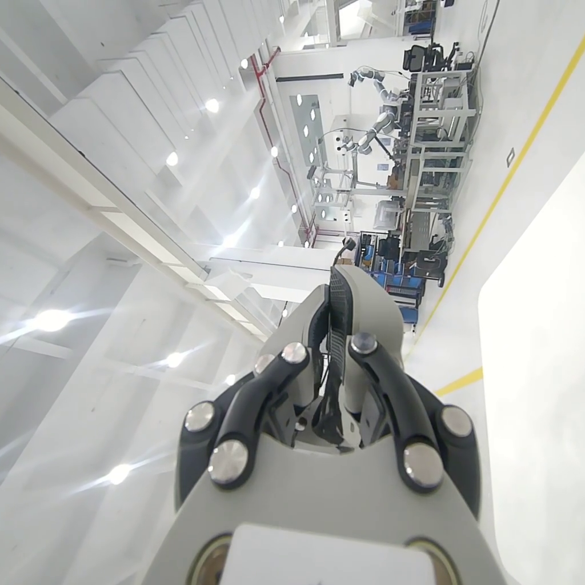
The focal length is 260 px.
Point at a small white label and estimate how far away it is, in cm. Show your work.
Location: (272, 564)
Edges: (226, 563), (431, 563)
Size in pixels = 431 - 226 = 205 px
Actual size ~ 4.1 cm
Depth = focal length * actual size / size in pixels = 260 * 4.1 / 205 = 5.2 cm
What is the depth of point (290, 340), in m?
0.11
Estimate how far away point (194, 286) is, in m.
5.06
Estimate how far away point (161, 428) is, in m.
4.83
